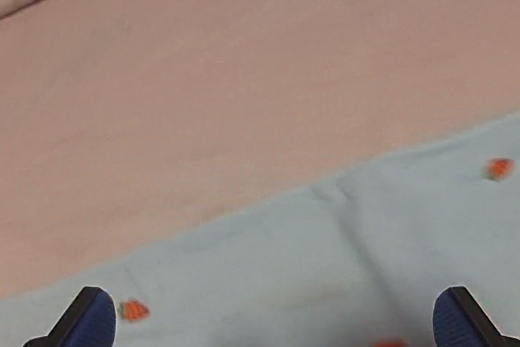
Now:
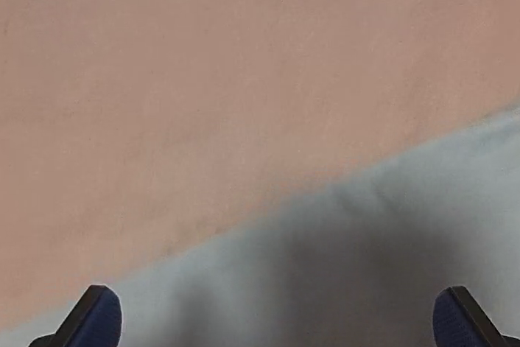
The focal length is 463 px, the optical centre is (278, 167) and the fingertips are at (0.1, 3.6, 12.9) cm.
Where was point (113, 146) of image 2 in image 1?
[150, 155]
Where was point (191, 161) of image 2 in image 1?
[206, 166]
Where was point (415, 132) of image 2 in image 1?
[368, 151]
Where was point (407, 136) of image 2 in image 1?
[361, 154]
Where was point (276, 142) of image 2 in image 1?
[267, 156]
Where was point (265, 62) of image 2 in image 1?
[264, 104]
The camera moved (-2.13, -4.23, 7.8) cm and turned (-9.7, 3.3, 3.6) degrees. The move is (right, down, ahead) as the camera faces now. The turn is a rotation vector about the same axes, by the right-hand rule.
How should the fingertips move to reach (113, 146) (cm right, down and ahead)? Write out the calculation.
Match in image 1: (150, 155)
Lens distortion: small
With the camera's turn undone = (150, 155) rotated by (9.7, -3.3, -3.6) degrees = (115, 84)
Shift in y = 84 - 146 = -62 px
Pixels from centre = 84 - 167 = -83 px
Depth = (focal length · move down - pixels from centre · move ahead) / shift = (463 · (-4.23) - (-83) · 7.8) / (-62) = (-1958.49 - (-647.4)) / (-62) = -1311.09 / (-62) = 21.1 cm
Right of the camera ≈ -7.9 cm
Down from the camera ≈ -1.0 cm
Offset = (right, down, depth) - fingertips = (-7.9, -1.0, 21.1) - (0.1, 3.6, 12.9) = (-8.0, -4.6, 8.2) cm
If I closed now, would that point be between the fingertips? no
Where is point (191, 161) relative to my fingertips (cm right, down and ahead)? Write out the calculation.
Match in image 1: (206, 166)
Lens distortion: small
With the camera's turn undone = (206, 166) rotated by (9.7, -3.3, -3.6) degrees = (175, 92)
Shift in y = 92 - 161 = -69 px
Pixels from centre = 92 - 167 = -75 px
Depth = (focal length · move down - pixels from centre · move ahead) / shift = (463 · (-4.23) - (-75) · 7.8) / (-69) = (-1958.49 - (-585)) / (-69) = -1373.49 / (-69) = 19.9 cm
Right of the camera = (x - centre x) · depth / focal length = (191 - 278) · 19.9 / 463 = -3.7 cm
Down from the camera = (y - centre y) · depth / focal length = (161 - 167) · 19.9 / 463 = -0.3 cm
Offset = (right, down, depth) - fingertips = (-3.7, -0.3, 19.9) - (0.1, 3.6, 12.9) = (-3.8, -3.9, 7.0) cm
If I closed now, would that point be between the fingertips? no
